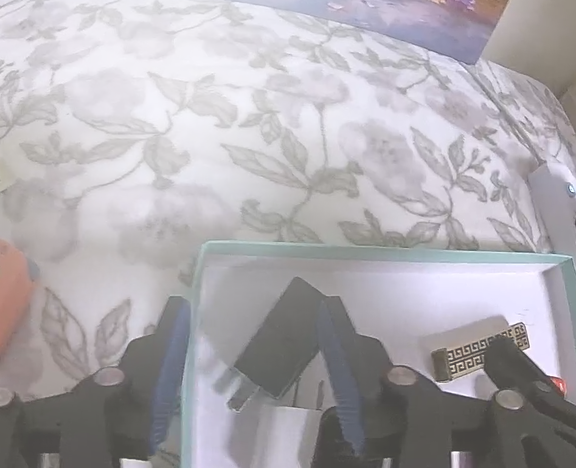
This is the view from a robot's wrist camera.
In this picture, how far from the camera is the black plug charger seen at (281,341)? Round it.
0.16 meters

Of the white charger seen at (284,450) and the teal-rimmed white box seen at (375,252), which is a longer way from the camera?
The teal-rimmed white box

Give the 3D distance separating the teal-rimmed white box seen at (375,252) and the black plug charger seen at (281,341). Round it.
0.08 meters

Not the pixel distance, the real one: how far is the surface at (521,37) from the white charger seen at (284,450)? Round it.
0.55 meters

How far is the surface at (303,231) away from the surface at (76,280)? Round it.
0.14 meters

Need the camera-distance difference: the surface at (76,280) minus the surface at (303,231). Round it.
-0.05 meters

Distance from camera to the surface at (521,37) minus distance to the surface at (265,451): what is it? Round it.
0.24 meters

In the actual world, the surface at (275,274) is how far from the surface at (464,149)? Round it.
0.21 meters

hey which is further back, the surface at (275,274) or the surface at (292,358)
The surface at (275,274)

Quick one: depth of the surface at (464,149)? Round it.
0.30 meters

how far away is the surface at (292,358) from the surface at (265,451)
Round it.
0.05 meters

